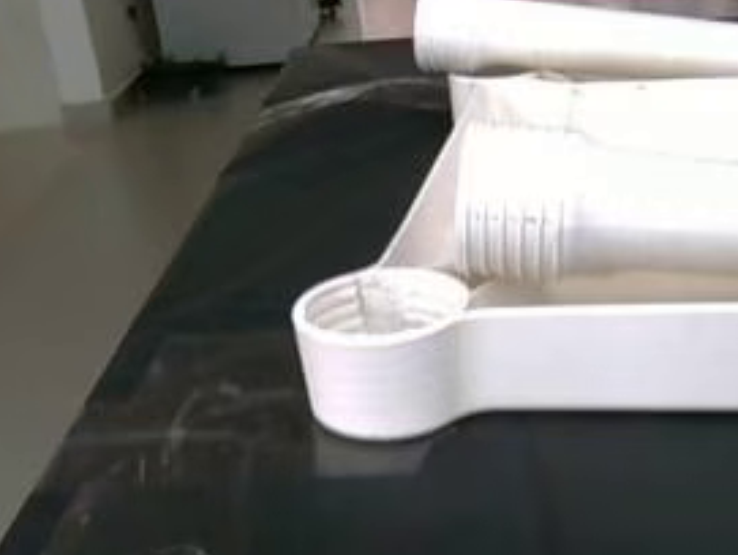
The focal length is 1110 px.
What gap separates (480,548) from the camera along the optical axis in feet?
0.859

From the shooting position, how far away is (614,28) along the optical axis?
0.538 metres

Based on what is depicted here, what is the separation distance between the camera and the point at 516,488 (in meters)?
0.285

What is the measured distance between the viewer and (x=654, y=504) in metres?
0.273

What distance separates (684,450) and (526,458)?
4.3 centimetres

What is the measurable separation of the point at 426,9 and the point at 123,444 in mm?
317

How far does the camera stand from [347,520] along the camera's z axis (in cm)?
27.9

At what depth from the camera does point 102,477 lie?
31.2 cm

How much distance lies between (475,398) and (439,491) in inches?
1.21

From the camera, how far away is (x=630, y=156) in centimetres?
29.1

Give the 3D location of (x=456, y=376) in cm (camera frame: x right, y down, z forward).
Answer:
(2.4, 2.7, 29.9)

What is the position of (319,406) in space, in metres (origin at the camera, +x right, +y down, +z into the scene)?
(-0.012, 0.036, 0.314)

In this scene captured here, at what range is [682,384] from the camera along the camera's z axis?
285 millimetres

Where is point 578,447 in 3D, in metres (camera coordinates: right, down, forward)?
(0.058, 0.046, 0.299)

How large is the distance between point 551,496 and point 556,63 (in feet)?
1.021

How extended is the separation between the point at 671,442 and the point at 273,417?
0.379 feet

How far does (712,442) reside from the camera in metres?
0.296
